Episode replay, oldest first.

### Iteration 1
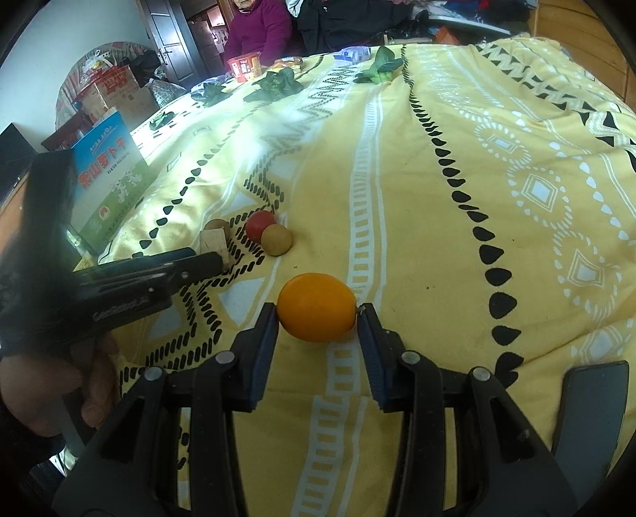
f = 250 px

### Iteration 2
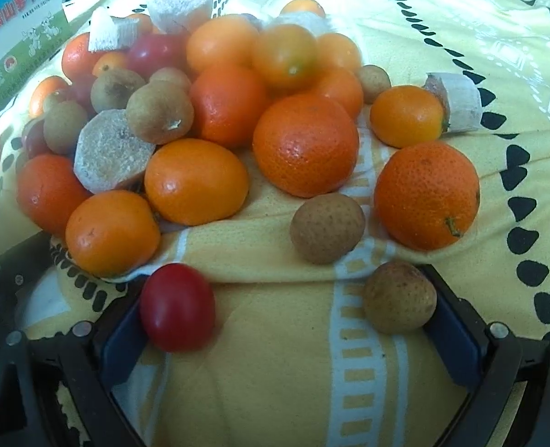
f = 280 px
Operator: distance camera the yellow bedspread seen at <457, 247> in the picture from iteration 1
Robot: I'd estimate 13.5 centimetres.
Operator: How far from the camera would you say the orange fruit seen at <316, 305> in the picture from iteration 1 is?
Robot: About 9.9 centimetres from the camera.
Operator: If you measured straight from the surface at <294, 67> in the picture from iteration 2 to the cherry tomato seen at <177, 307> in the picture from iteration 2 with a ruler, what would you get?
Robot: It comes to 9.9 centimetres.
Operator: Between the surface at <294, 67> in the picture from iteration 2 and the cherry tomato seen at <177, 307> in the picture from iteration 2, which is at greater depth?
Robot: The surface at <294, 67> in the picture from iteration 2 is further.
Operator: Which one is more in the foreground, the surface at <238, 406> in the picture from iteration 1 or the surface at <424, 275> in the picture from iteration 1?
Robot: The surface at <238, 406> in the picture from iteration 1 is closer to the camera.
